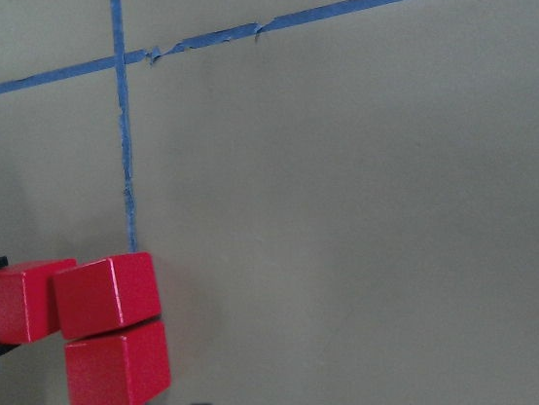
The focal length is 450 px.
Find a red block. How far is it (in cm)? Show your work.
Location: (106, 295)
Edges: (99, 260), (113, 329)
Size in pixels = √((113 - 99)² + (329 - 260)²) = 70 px
Actual size ≈ 4.9 cm
Distance = focal length × actual size / size in pixels = 450 × 4.9 / 70 = 31.5 cm
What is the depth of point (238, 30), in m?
0.364
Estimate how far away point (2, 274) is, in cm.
31.7
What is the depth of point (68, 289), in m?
0.319
